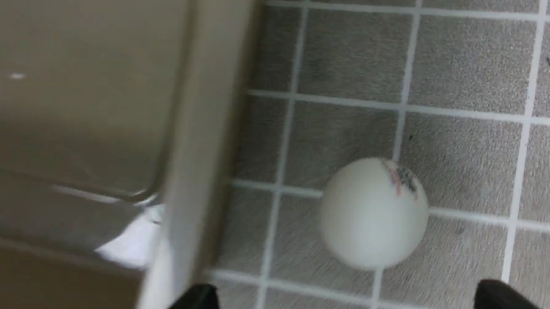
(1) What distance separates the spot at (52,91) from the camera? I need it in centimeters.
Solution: 29.1 cm
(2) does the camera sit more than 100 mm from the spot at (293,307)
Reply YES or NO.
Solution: YES
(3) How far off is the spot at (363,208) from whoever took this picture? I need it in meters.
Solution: 0.196 m
